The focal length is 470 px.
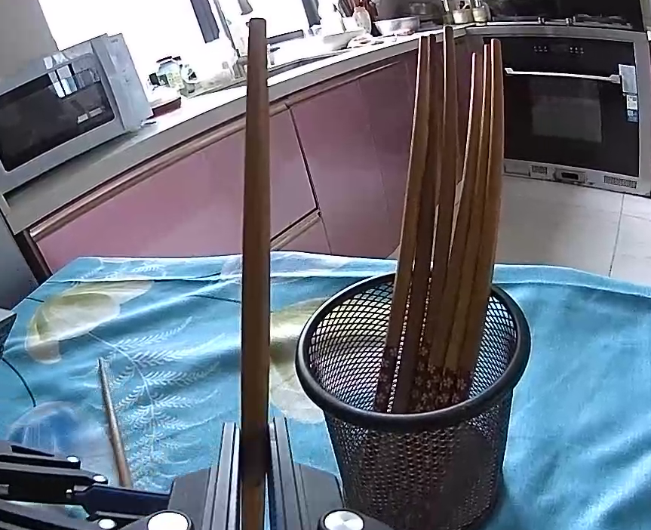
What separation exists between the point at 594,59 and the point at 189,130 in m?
1.829

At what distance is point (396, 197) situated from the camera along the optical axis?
1666mm

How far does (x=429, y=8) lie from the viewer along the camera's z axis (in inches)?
95.65

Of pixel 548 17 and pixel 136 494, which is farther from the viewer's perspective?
pixel 548 17

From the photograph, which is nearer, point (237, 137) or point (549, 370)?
point (549, 370)

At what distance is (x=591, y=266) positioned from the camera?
152.5cm

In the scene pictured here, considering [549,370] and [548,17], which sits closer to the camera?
[549,370]

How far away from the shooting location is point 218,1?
1.463 meters

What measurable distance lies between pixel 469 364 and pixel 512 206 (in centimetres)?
204.2

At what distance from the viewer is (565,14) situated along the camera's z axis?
1.886 meters

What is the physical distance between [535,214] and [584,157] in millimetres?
473

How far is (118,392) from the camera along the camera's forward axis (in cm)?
32.4

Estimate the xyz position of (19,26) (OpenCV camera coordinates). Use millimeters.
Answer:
(-867, -765, 1037)

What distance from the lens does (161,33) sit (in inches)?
61.50

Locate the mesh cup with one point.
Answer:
(425,473)

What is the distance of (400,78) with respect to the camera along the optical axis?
1.598 m

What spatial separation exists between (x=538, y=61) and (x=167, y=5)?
1.644 meters

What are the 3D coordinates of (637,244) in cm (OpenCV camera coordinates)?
(128.5, -12.7, 158.2)
